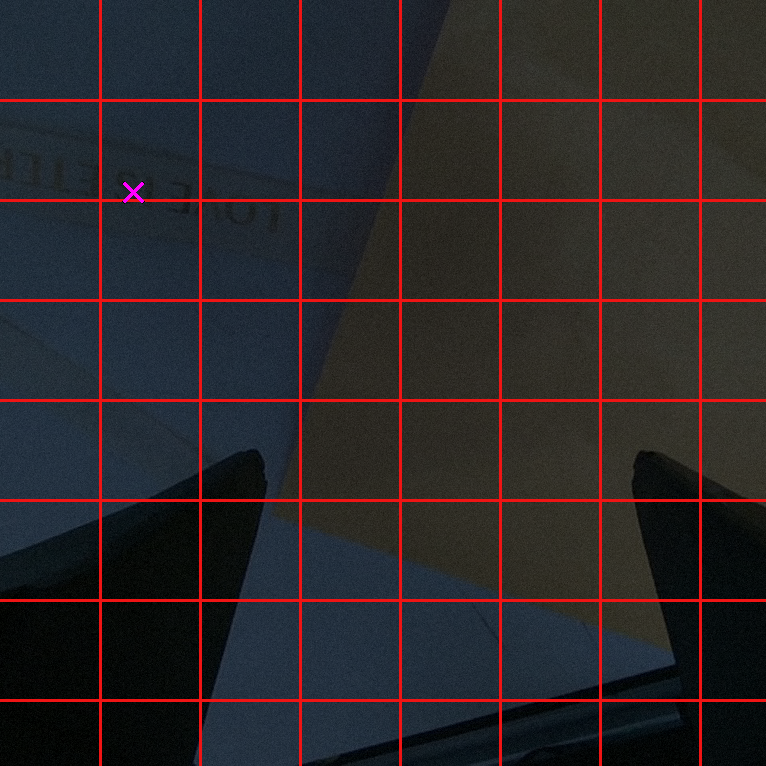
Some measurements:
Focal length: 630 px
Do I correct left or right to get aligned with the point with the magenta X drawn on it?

left

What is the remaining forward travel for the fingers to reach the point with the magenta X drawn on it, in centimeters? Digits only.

8.8

